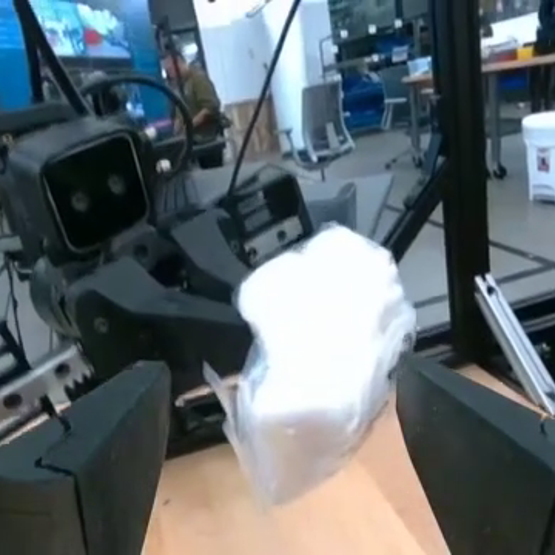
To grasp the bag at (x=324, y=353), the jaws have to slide right.
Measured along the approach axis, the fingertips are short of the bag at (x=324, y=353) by 1.1 centimetres.
